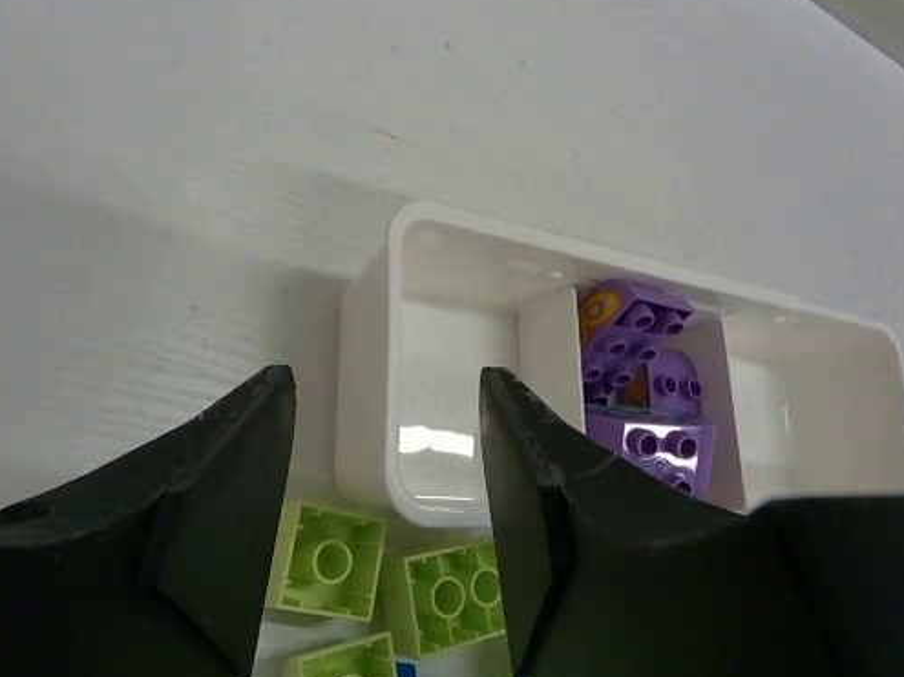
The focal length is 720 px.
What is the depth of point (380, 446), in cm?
20.2
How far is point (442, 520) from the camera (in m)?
0.200
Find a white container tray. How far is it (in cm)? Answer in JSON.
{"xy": [466, 292], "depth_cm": 28.9}
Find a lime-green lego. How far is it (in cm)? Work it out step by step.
Pixel: (442, 595)
Opposite edges: (436, 552), (449, 646)
Size in pixels = √((449 − 436)² + (646 − 552)²) = 95 px
True size ≈ 3.0 cm
Distance from the camera = focal length × true size / size in pixels = 720 × 3.0 / 95 = 22.7 cm
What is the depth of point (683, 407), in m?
0.312
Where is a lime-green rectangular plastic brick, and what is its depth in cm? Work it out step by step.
Pixel: (329, 550)
Opposite edges: (317, 614), (336, 510)
Size in pixels = √((336 − 317)² + (614 − 510)²) = 106 px
True size ≈ 3.1 cm
Distance from the camera = focal length × true size / size in pixels = 720 × 3.1 / 106 = 21.1 cm
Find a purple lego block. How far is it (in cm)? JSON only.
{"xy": [669, 449], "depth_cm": 26.2}
